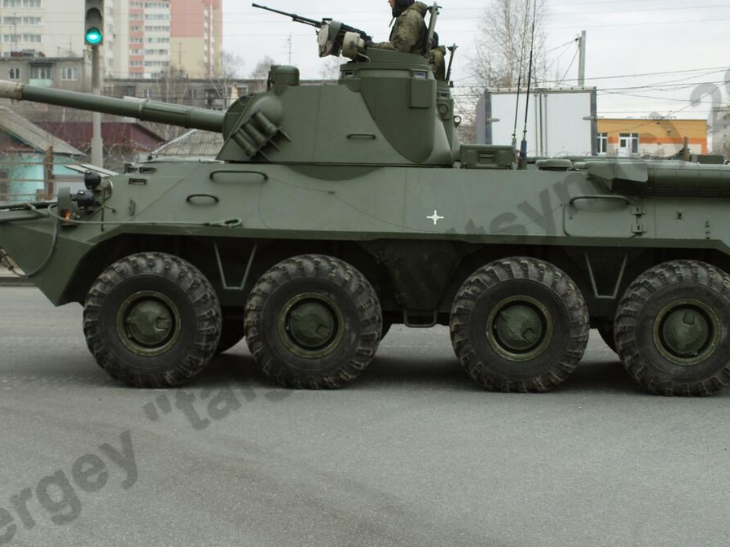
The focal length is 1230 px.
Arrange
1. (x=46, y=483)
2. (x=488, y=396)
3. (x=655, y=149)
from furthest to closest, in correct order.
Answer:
(x=655, y=149), (x=488, y=396), (x=46, y=483)

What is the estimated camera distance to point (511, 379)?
878 cm

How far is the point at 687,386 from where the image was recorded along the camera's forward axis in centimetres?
878

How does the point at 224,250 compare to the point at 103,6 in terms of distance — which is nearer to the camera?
the point at 224,250

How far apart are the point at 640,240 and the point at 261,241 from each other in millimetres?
2762

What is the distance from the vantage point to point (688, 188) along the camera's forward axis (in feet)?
28.9

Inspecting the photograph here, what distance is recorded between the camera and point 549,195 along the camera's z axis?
8.92 metres

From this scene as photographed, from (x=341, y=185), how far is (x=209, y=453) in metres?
2.89

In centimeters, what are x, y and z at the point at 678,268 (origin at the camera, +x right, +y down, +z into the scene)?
(225, -4, 876)

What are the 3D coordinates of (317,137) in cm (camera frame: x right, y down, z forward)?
(-36, -104, 935)

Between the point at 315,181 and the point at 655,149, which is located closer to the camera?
the point at 315,181

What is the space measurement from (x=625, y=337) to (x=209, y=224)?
10.2 feet

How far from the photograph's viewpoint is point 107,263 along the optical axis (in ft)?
30.8

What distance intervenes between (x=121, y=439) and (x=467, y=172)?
3.39m

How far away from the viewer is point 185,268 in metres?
8.85

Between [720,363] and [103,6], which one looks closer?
[720,363]

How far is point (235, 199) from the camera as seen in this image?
9.03m

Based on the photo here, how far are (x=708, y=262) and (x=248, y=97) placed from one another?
377 centimetres

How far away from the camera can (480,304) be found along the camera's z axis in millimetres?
8734

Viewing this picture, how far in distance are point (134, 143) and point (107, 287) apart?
44.0 metres

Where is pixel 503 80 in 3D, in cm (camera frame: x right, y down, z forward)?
(369, -515, 3279)

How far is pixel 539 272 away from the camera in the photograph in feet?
28.6

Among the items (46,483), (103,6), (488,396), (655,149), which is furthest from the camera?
(655,149)
